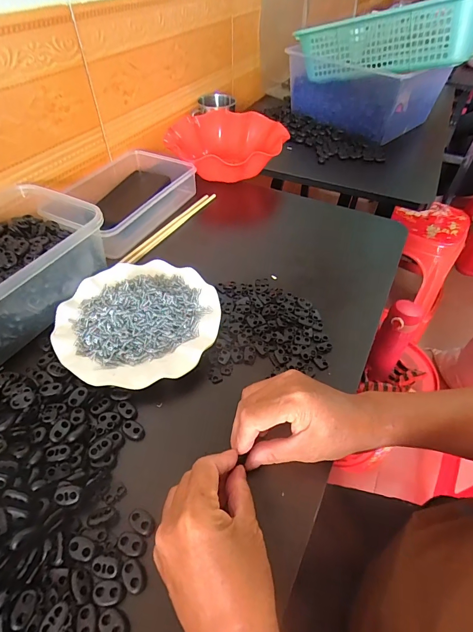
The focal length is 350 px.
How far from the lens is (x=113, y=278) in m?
0.45

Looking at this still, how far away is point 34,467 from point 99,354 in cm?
12.1

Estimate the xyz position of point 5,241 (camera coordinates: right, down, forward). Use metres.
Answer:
(-0.282, -0.091, 0.423)

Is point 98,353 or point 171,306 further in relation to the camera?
point 171,306

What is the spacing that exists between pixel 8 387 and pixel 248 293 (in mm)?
280

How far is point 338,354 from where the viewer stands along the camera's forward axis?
0.39m

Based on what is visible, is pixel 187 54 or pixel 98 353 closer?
pixel 98 353

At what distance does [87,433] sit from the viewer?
0.32 meters

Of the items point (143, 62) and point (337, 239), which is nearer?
point (337, 239)

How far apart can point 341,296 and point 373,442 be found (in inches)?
8.21

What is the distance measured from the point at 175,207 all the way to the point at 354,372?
41.5 centimetres

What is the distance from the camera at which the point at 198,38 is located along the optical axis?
0.74 m

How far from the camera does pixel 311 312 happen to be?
429mm

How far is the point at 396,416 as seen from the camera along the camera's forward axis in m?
0.29

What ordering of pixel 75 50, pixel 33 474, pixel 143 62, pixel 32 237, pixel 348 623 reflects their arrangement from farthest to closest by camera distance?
pixel 143 62
pixel 75 50
pixel 32 237
pixel 348 623
pixel 33 474

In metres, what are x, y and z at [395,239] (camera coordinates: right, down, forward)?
(0.246, -0.119, 0.537)

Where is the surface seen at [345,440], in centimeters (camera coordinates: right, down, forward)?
(8.9, 10.2, 28.4)

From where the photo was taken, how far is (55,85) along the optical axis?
488 mm

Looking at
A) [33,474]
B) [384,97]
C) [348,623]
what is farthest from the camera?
[384,97]

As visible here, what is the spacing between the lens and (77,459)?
30.1 centimetres

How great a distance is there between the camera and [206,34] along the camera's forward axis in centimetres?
75.6

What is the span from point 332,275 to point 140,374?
0.29m

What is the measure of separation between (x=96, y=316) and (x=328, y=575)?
380 mm
